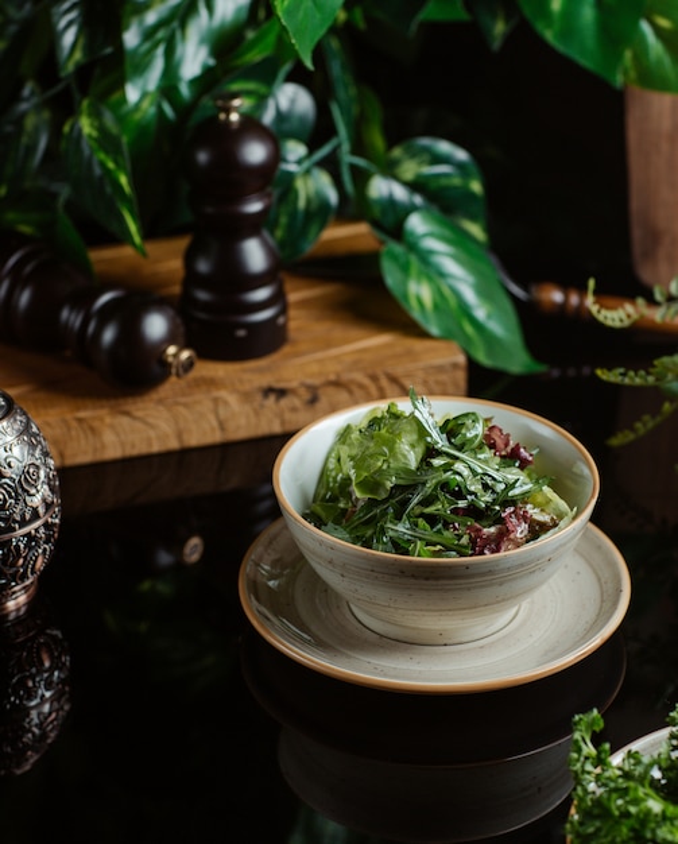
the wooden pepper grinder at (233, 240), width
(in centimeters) 5 centimeters.
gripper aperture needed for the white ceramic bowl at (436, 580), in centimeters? 12 centimeters.
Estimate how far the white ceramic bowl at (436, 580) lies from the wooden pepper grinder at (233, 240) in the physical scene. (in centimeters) 37 centimeters.
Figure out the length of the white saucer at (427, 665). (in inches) 6 inches.
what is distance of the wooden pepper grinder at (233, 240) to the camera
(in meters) 1.10 meters.
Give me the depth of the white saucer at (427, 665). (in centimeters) 82 centimeters.
